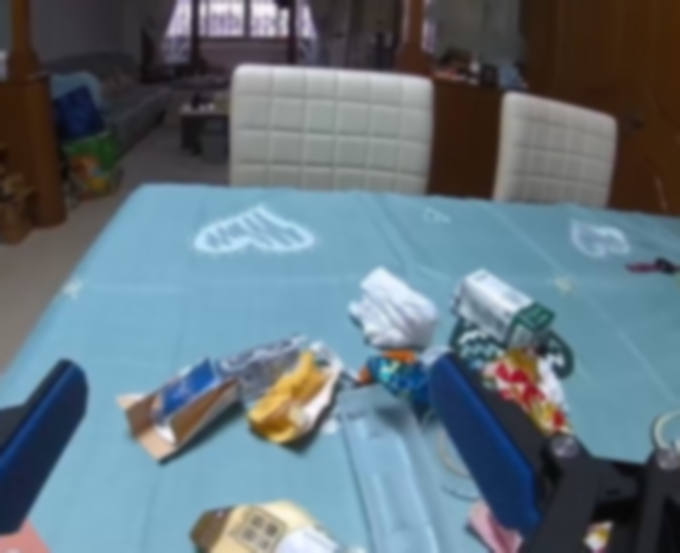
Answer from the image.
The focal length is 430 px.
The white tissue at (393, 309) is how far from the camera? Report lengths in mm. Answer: 385
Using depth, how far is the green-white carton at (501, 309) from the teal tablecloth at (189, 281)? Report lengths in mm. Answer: 323
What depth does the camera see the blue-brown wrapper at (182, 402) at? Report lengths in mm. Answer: 272
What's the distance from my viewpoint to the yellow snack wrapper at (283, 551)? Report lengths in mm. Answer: 181
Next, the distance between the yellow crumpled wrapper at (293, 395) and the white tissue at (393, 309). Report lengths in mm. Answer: 130
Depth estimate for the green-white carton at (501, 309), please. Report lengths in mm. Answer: 397
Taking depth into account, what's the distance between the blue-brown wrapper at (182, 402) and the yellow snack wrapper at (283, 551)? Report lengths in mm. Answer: 133
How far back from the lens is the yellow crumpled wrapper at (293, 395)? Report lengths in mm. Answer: 300
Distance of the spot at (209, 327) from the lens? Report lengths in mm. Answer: 377
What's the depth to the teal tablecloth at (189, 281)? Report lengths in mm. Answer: 437
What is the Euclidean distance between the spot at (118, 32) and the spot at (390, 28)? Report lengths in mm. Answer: 3472
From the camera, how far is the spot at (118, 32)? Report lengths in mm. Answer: 4297
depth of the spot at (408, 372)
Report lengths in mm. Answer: 299
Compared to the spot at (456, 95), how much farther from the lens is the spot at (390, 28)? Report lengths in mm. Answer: 2027
